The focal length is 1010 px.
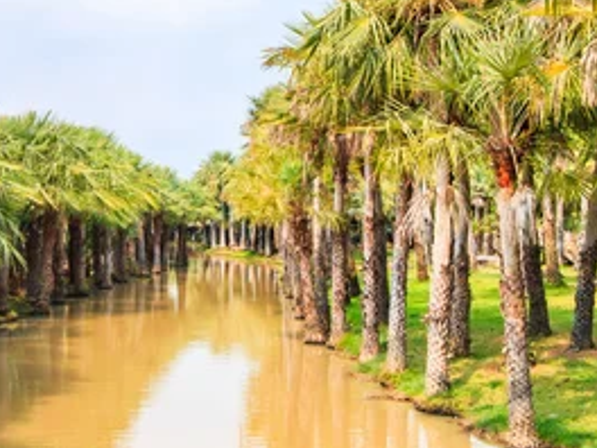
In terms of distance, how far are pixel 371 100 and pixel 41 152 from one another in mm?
21037

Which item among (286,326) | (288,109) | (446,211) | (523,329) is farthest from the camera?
(286,326)

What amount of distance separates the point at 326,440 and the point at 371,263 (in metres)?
8.86

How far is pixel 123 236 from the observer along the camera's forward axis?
219 feet

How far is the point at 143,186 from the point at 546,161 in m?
37.8

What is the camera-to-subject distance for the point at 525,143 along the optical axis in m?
18.0

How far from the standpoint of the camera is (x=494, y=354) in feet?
78.7

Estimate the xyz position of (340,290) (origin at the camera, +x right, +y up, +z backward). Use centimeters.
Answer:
(118, -193, -2963)

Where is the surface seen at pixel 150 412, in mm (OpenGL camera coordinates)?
(-3117, -3980, -21100)

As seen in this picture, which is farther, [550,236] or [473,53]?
[550,236]

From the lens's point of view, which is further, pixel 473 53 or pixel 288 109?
pixel 288 109

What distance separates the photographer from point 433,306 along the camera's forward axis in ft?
66.7

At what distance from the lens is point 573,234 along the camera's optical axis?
64647 millimetres

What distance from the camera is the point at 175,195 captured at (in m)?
78.1

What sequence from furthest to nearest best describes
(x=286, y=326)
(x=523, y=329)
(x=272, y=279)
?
(x=272, y=279) > (x=286, y=326) > (x=523, y=329)

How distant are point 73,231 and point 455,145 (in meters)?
35.8

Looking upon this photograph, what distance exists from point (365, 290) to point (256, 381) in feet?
11.8

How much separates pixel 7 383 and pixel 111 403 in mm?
3533

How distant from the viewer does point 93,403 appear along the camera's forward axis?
21834 mm

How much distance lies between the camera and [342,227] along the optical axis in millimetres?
29643

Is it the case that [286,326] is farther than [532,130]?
Yes

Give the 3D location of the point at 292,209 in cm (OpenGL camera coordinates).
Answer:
(-21, 50, -3418)

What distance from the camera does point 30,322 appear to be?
38.6 meters
